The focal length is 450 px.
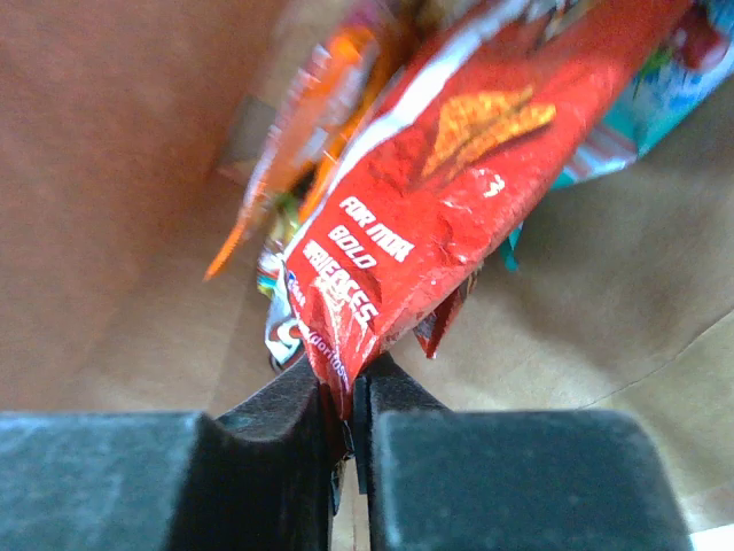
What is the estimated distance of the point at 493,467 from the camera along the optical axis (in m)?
0.03

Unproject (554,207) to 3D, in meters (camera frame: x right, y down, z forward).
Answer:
(0.094, -0.036, 0.229)

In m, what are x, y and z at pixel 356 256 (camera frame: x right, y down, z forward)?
(-0.003, -0.005, 0.112)

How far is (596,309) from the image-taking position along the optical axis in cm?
22.1

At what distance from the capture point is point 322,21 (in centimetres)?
29.4

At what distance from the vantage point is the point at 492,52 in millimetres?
131

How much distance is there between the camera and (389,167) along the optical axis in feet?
0.41

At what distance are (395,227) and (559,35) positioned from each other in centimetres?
7.2

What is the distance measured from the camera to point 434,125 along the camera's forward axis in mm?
126

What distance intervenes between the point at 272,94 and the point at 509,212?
0.29 metres

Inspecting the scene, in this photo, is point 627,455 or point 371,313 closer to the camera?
point 627,455

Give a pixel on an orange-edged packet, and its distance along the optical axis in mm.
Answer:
(304, 132), 205 mm

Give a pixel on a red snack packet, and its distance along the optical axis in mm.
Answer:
[459,172], 115 mm

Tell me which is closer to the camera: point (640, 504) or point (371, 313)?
point (640, 504)

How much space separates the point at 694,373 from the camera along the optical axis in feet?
0.63

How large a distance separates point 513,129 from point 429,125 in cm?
2.4

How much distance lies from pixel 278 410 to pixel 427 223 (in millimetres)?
57

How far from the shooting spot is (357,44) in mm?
176
